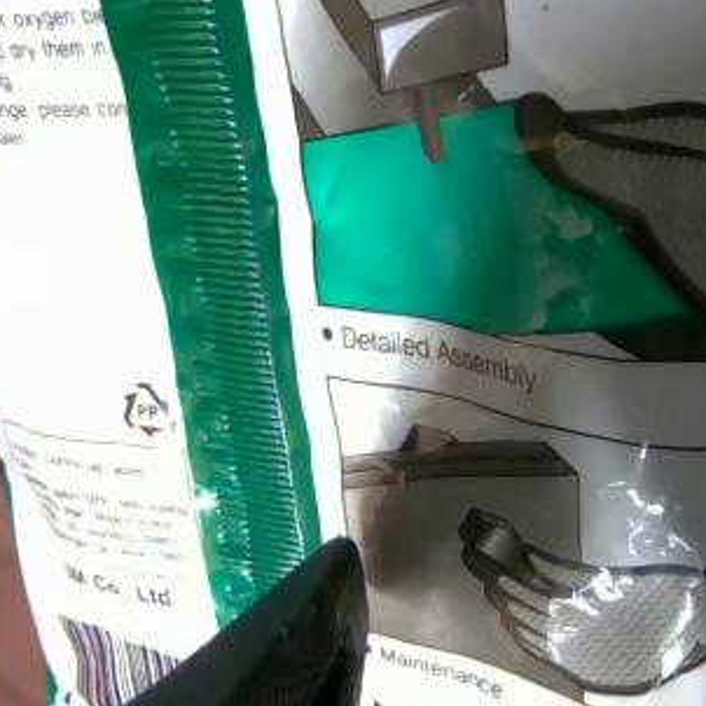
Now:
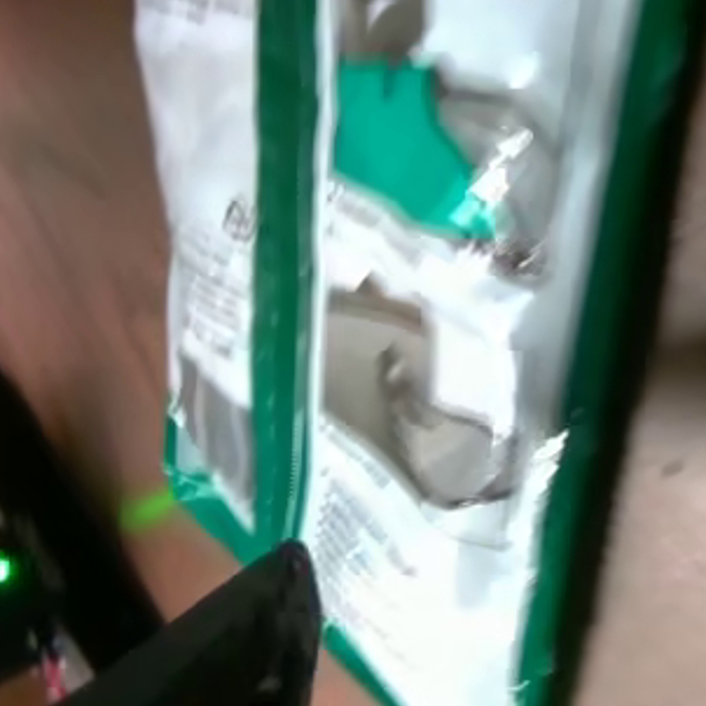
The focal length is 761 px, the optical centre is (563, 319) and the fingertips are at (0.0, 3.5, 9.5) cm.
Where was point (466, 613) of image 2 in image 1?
out of view
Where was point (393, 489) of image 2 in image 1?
[522, 691]
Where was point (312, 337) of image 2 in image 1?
[322, 527]
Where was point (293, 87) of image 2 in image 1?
[221, 194]
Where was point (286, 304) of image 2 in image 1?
[265, 500]
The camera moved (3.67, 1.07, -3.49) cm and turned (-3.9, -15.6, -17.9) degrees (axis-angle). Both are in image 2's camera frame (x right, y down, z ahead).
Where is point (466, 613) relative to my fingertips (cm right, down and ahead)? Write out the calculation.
Same point in image 1: out of view, so can't triangulate
Depth by eye ≈ 13.0 cm
Right of the camera = (x - centre x) · depth / focal length = (466 - 563) · 13.0 / 761 = -1.7 cm
Down from the camera = (y - centre y) · depth / focal length = (613 - 319) · 13.0 / 761 = 5.0 cm
From the fingertips = (right, down, depth) - fingertips = (-1.7, 5.0, 13.0) - (0.0, 3.5, 9.5) = (-1.7, 1.5, 3.5) cm
Between the fingers? no
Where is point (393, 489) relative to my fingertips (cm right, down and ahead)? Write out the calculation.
Same point in image 1: (522, 691)
Lens distortion: small
With the camera's turn undone = (522, 691) rotated by (3.9, 15.6, 17.9) degrees = (623, 632)
Parallax in x = 623 - 393 = 230 px
Pixels from centre = 623 - 563 = 60 px
Depth = (focal length · move right - pixels from centre · move ahead) / parallax = (761 · 3.67 - 60 · (-3.49)) / 230 = (2792.87 - (-209.4)) / 230 = 3002.27 / 230 = 13.1 cm
Right of the camera = (x - centre x) · depth / focal length = (393 - 563) · 13.1 / 761 = -2.9 cm
Down from the camera = (y - centre y) · depth / focal length = (489 - 319) · 13.1 / 761 = 2.9 cm
From the fingertips = (right, down, depth) - fingertips = (-2.9, 2.9, 13.1) - (0.0, 3.5, 9.5) = (-2.9, -0.6, 3.6) cm
Between the fingers? no
